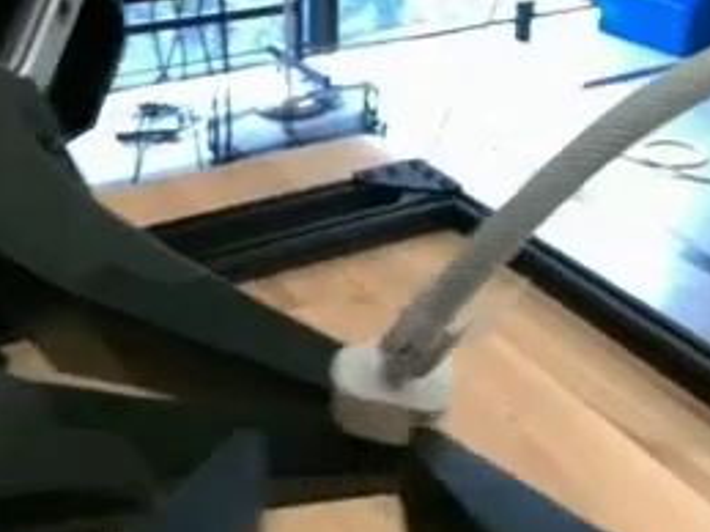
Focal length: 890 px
[request] What's the depth to pixel (470,45)? Roughly is fine. Don't use digits.
[reply] four thousand forty-six millimetres
[request] Which of pixel (492,363) or pixel (415,193) is the shorter distance from the camera?
[reply] pixel (492,363)
[request] What's the straight distance from pixel (270,281) over to pixel (552,270)? Roughly is fine. Don't use digits.
[reply] one hundred eighty-two millimetres
[request] In this image, which is closer: pixel (374,1) or pixel (552,270)?
[reply] pixel (552,270)
[request] does pixel (270,281) sit further than 400 millimetres away from the lens
Answer yes or no.
[reply] yes
